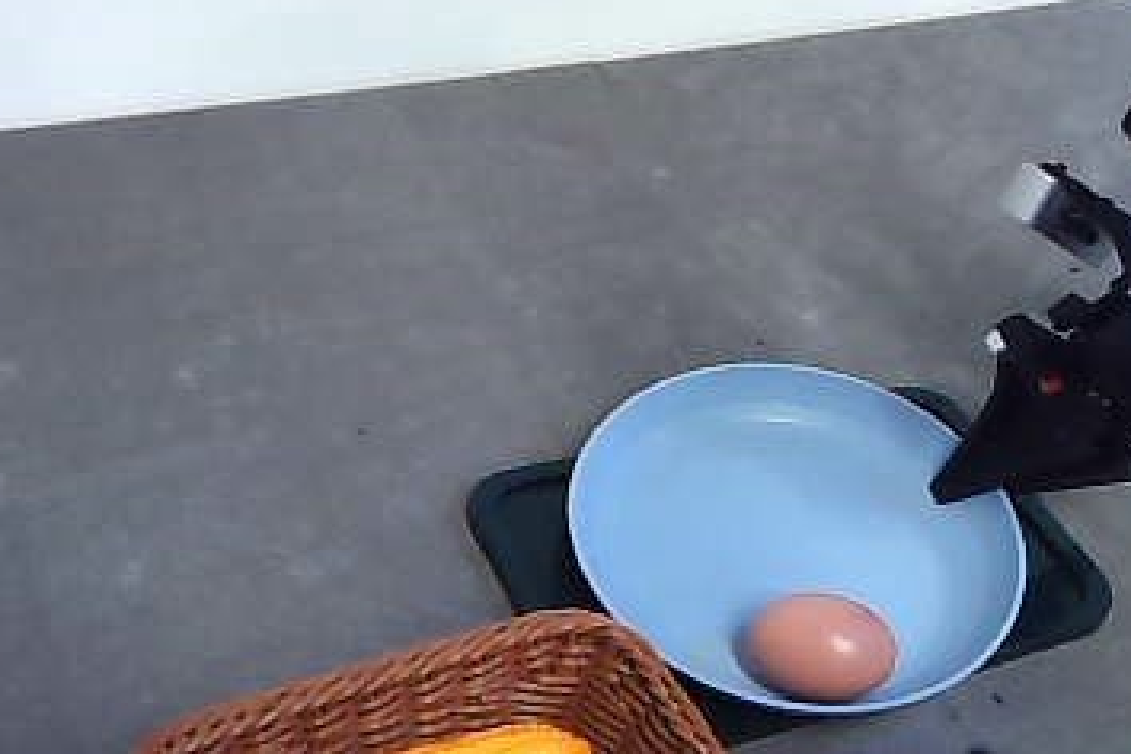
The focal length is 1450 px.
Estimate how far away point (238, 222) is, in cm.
79.7
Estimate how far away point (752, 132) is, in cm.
94.7
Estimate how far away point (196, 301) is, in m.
0.74
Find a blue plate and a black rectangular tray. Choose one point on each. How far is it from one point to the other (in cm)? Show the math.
Blue plate: pixel (742, 487), depth ≈ 69.4 cm
Black rectangular tray: pixel (515, 503), depth ≈ 66.5 cm
Gap across the image ≈ 10.7 cm
Depth gap = 69.4 - 66.5 = 2.9 cm
Straight-line distance = √(gap across the image² + depth gap²) = √(10.7² + 2.9²) = 11.1 cm
